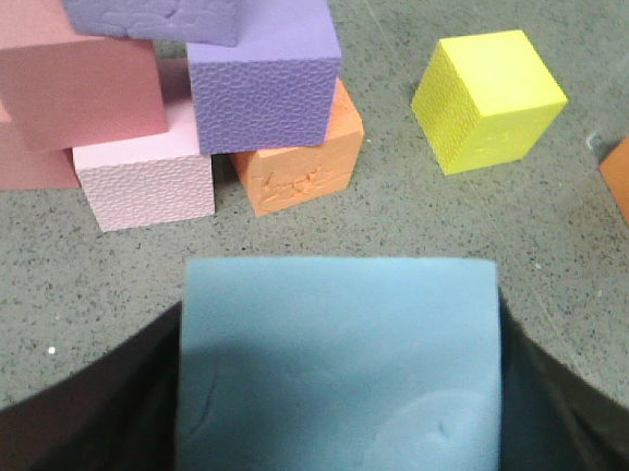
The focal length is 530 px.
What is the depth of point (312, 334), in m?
0.094
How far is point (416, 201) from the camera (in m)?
0.338
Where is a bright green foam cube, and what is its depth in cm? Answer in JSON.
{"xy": [486, 98], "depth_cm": 30.8}
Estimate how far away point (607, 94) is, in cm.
42.1
